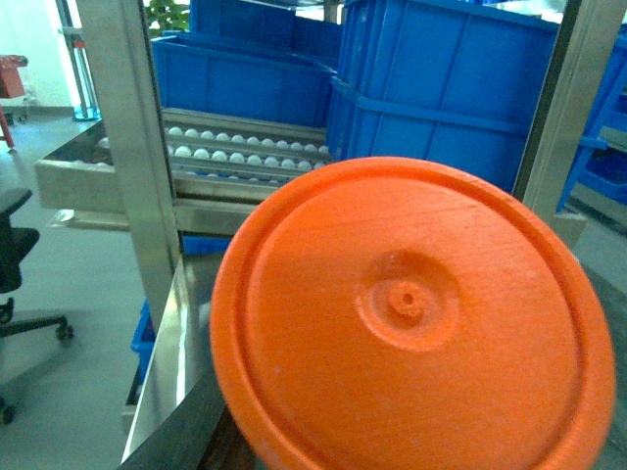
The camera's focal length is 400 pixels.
**Question:** What distance separates the spot at pixel 561,48 from the camera in cm? Answer in JSON.
**Answer:** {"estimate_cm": 56.6}

**Question:** Check whether the distance from the camera to the spot at pixel 536,86 is below 50 centimeters. Answer in JSON.
**Answer:** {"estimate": false}

**Question:** The spot at pixel 561,48 from the spot at pixel 69,152, distance in cm? Answer in JSON.
**Answer:** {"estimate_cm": 77.1}

**Question:** What's the distance between the spot at pixel 536,86 and the spot at pixel 140,125 in cm? Answer in JSON.
**Answer:** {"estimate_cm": 62.1}

**Question:** Is the spot at pixel 140,125 or is the spot at pixel 416,303 the farther one from the camera? Answer in JSON.
**Answer:** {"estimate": "spot at pixel 140,125"}

**Question:** Hey, which is nearer the camera, the spot at pixel 69,152 or the spot at pixel 97,52? Answer in JSON.
**Answer:** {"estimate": "spot at pixel 97,52"}

